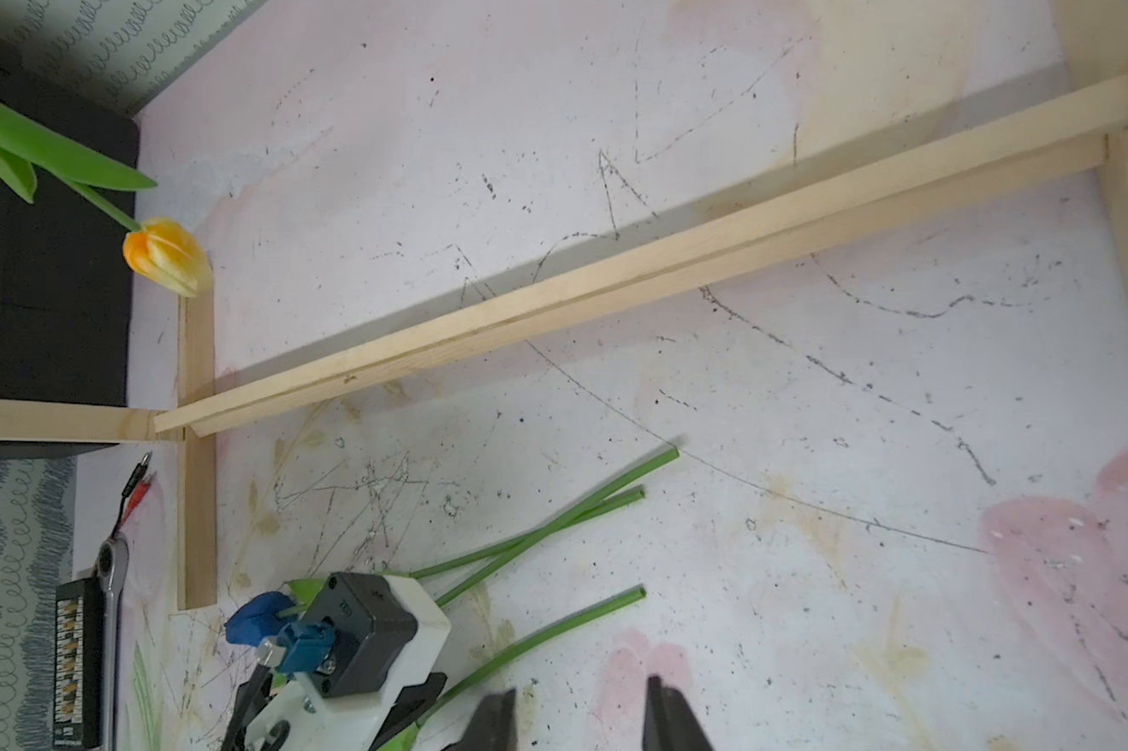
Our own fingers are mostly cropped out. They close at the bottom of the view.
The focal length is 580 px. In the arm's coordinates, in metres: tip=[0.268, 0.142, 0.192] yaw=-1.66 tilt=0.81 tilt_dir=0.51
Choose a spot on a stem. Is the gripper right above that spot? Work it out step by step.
Stem: at (628, 596)
Spot straight below the gripper: (789, 591)
Gap right in the picture ≈ -0.076 m
Gap up in the picture ≈ -0.007 m
Picture right, in the arm's axes = (cos(yaw), sin(yaw)) = (cos(-1.66), sin(-1.66)) = (-0.089, -0.996)
Picture up, in the arm's axes = (-sin(yaw), cos(yaw)) = (0.996, -0.089)
Move = gap right × picture right + gap up × picture up = -0.076 × (-0.089, -0.996) + (-0.007) × (0.996, -0.089) = (0.000, 0.076) m
Target = tip + move = (0.268, 0.142) + (0.000, 0.076) = (0.268, 0.218) m
Distance to move = √(0.000² + 0.076²) = 0.076 m
Lined up (within 0.02 m)? 0.076 ≥ 0.02, so no
